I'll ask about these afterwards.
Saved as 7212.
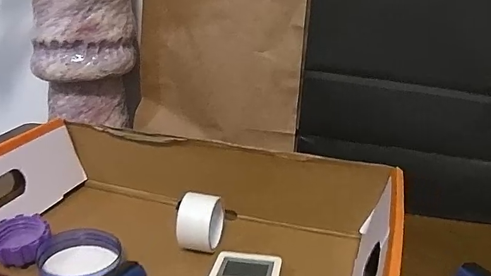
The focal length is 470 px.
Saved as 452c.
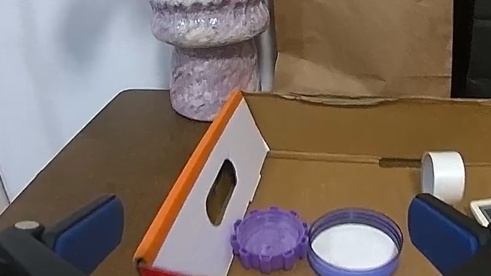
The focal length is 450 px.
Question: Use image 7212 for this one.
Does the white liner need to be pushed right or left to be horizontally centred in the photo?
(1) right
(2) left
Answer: (1) right

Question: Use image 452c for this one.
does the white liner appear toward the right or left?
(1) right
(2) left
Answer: (1) right

